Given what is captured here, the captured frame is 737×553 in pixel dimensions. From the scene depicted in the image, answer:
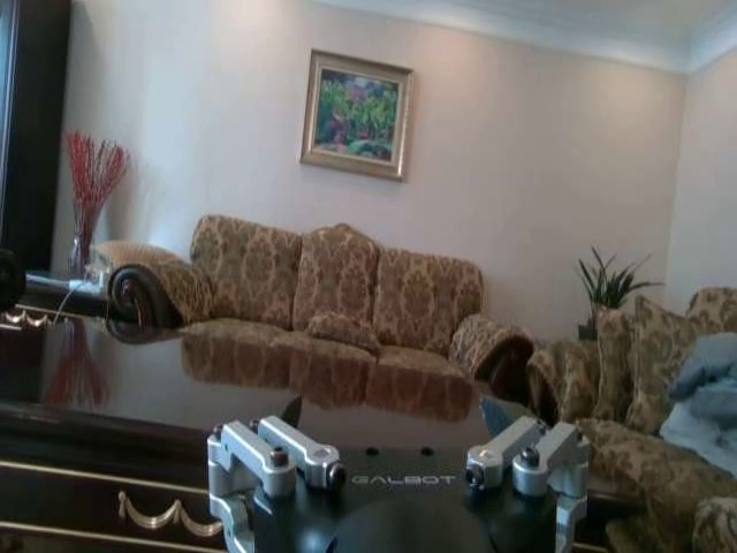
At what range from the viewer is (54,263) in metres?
2.793

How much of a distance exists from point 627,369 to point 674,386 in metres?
0.229

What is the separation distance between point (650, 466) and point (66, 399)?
5.491 ft

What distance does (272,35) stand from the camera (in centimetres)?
286.0

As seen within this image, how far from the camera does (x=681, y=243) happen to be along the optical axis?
2934 millimetres

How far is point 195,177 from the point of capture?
2.846 metres

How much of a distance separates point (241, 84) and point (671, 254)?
356.9cm

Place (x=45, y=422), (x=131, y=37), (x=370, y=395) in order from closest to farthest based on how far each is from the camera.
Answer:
1. (x=45, y=422)
2. (x=370, y=395)
3. (x=131, y=37)

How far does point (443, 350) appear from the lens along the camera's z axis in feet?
8.358

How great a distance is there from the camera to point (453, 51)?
2932mm

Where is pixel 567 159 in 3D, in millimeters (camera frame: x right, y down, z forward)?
(1568, -732, 2982)

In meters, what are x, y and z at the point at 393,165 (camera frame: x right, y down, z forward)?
(0.170, -0.678, 2.915)

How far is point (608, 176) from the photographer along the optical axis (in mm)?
3002

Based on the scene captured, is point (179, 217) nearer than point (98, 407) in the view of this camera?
No

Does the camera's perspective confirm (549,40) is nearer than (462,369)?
No

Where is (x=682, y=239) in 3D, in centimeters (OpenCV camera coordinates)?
(245.3, -25.0, 292.6)

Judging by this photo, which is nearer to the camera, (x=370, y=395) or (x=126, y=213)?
(x=370, y=395)

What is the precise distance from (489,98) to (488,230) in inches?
30.86

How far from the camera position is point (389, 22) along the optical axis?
2.906 meters

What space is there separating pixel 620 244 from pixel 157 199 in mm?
3657

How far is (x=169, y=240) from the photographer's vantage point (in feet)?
9.322

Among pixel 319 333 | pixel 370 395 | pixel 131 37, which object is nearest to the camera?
pixel 370 395

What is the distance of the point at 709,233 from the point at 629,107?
0.929m
